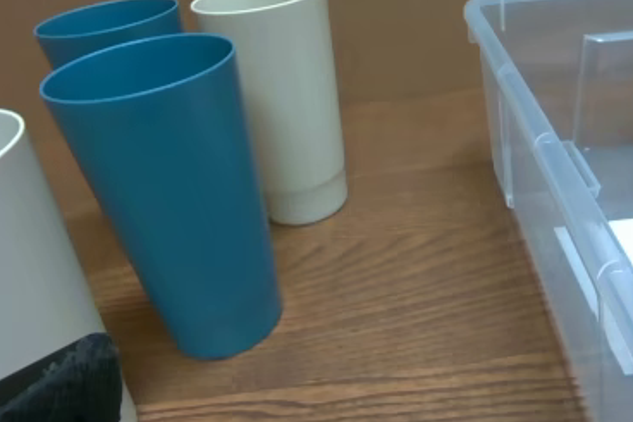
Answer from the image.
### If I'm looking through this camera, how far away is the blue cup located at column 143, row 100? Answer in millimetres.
That's 231 millimetres.

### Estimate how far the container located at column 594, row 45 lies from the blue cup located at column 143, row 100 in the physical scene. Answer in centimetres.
I get 33.6 centimetres.

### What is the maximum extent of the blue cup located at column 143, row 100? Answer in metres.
0.179 metres, roughly.

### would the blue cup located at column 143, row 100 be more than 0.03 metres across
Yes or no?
yes

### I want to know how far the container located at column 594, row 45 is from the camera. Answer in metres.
Looks like 0.436 metres.

